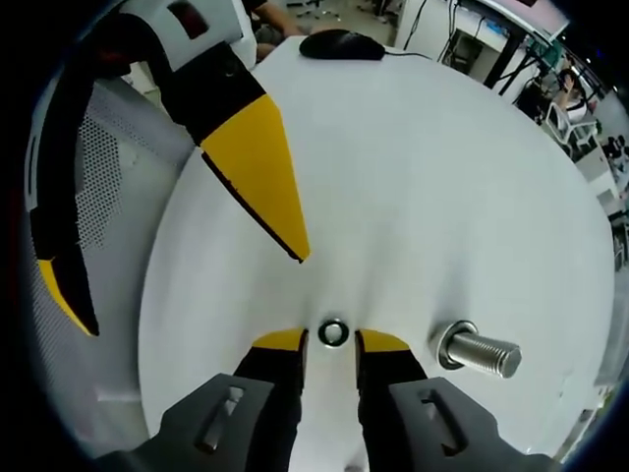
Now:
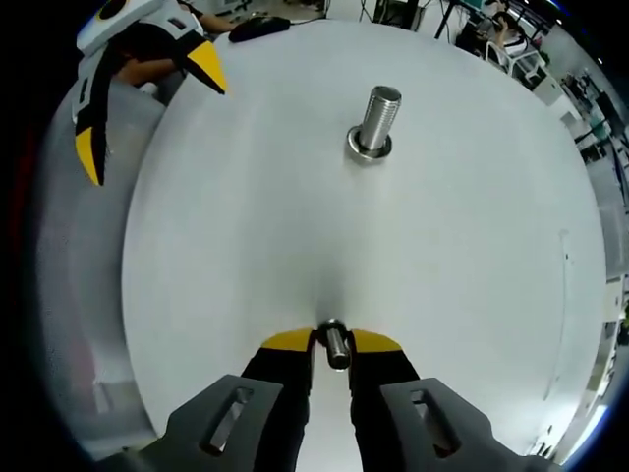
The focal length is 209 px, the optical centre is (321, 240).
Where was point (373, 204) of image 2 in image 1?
hidden
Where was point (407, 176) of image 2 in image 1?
[468, 368]
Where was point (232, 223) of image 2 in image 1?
hidden
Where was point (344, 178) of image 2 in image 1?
hidden
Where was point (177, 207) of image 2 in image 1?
[207, 343]
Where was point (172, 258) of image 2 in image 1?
hidden
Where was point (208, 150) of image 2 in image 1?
[252, 280]
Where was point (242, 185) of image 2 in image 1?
hidden
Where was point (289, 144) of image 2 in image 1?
[367, 316]
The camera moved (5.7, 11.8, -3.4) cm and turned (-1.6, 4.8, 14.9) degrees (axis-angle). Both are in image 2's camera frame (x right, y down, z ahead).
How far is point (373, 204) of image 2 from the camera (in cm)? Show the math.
Same point in image 1: hidden, so can't triangulate
Depth by eye ≈ 15.1 cm
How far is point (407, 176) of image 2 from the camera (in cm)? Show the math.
Same point in image 1: (468, 368)
Lens distortion: too large to triangulate
Depth by eye ≈ 15.6 cm
